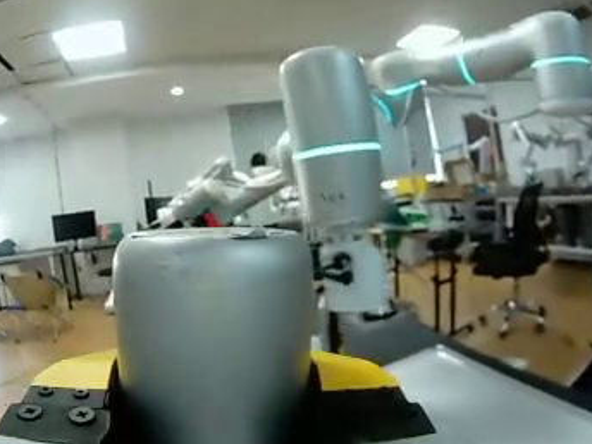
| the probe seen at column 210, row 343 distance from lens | 7.0 cm |
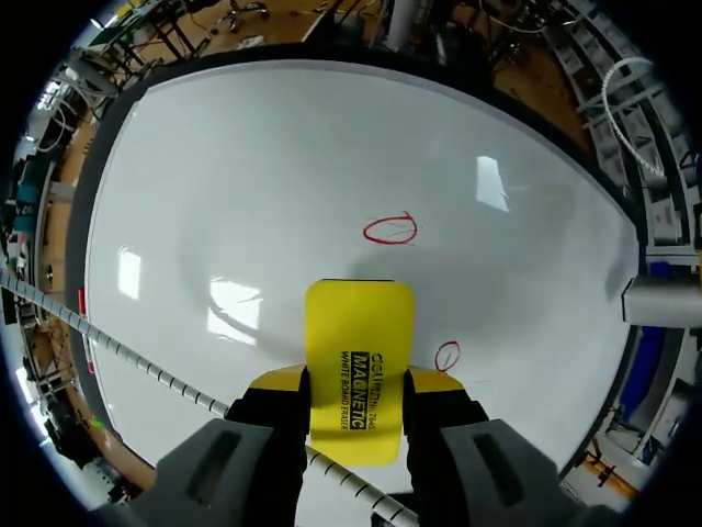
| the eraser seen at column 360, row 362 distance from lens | 8.9 cm |
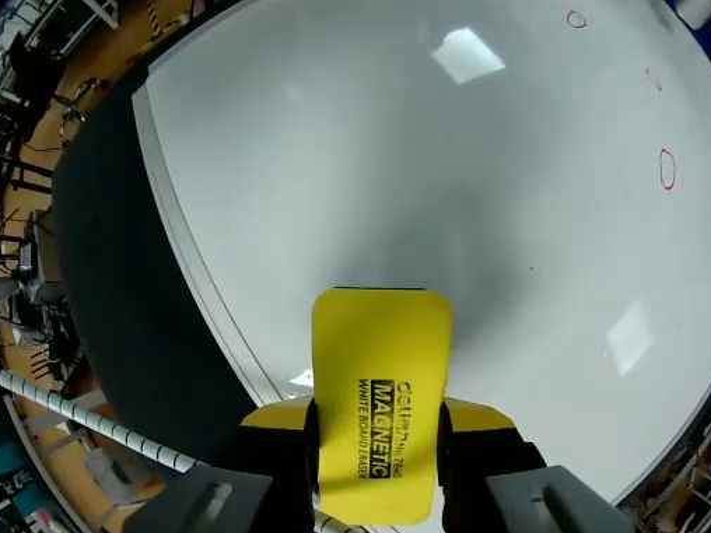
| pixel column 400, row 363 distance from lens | 8.9 cm |
